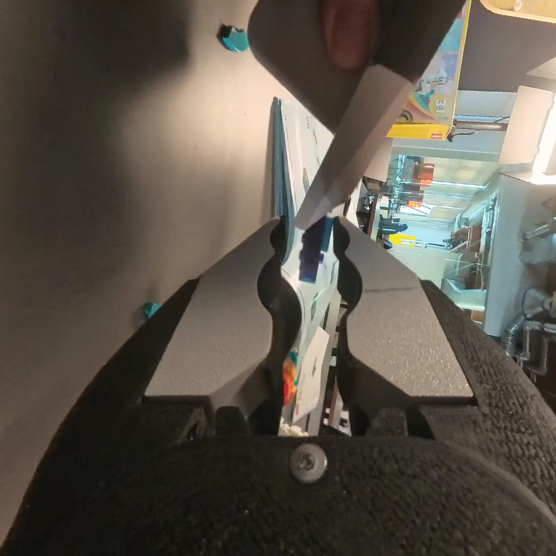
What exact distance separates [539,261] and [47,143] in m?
5.03

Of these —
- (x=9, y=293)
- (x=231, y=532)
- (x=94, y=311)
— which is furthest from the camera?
(x=94, y=311)

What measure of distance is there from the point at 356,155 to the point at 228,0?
102mm

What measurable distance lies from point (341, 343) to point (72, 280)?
79 mm

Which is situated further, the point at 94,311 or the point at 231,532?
the point at 94,311

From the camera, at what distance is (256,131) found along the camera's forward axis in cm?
18.1

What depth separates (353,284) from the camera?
0.10 meters

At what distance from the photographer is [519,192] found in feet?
14.29

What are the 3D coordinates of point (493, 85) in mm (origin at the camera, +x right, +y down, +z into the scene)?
(1431, -1277, 1782)

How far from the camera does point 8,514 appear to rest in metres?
0.10

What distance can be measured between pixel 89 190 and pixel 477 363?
0.371ft

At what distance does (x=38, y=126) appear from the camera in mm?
80

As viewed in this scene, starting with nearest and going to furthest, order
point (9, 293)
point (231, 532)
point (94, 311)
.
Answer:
point (231, 532) < point (9, 293) < point (94, 311)

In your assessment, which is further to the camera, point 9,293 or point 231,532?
point 9,293

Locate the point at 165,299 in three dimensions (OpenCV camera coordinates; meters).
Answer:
(-0.045, 0.007, 0.138)

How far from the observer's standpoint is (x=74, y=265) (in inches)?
3.85

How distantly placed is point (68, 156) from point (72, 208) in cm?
1.4

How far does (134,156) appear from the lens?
0.11 m

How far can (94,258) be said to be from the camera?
0.10 meters

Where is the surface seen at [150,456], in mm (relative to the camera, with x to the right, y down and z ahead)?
(-22, 31, 61)

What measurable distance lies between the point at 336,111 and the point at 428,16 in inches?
1.41

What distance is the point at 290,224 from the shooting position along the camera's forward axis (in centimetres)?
23.0
